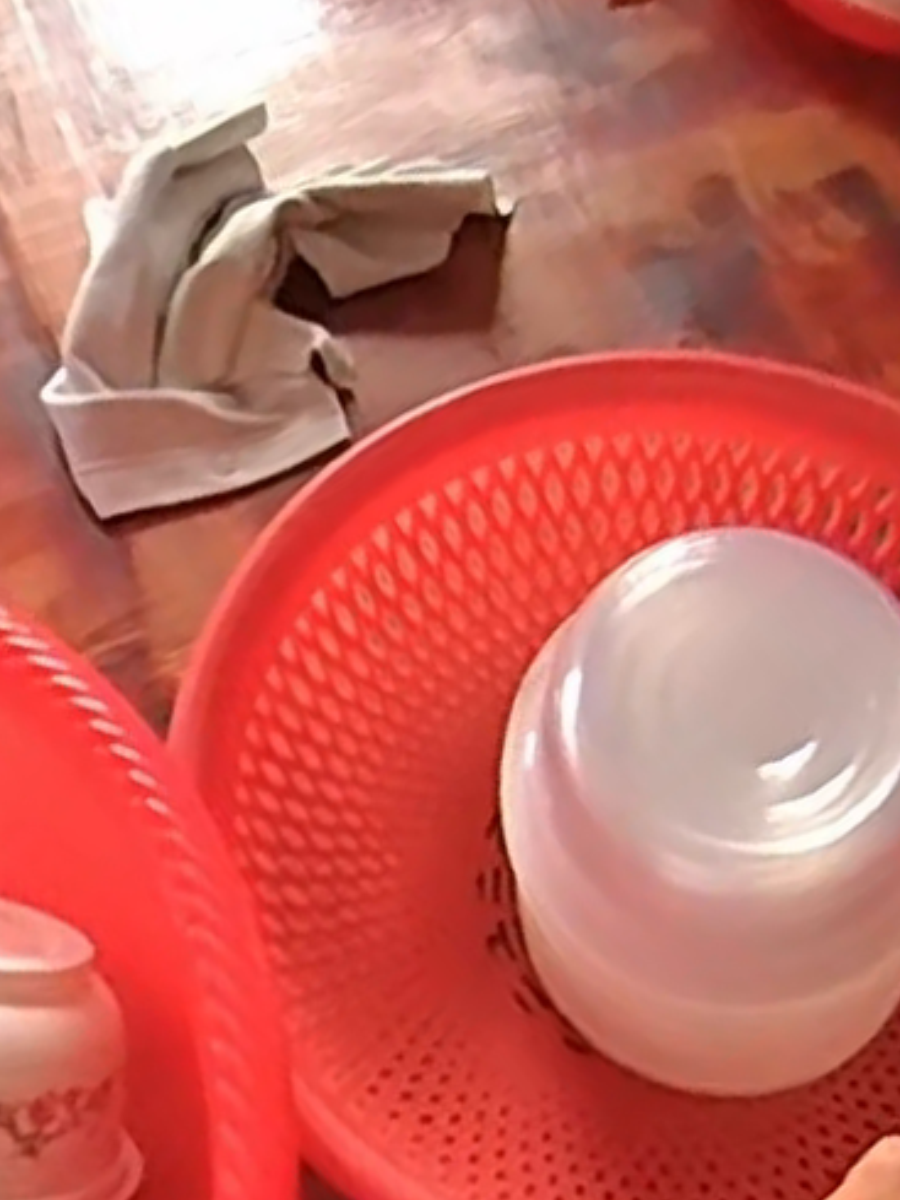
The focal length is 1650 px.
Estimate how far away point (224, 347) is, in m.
0.592
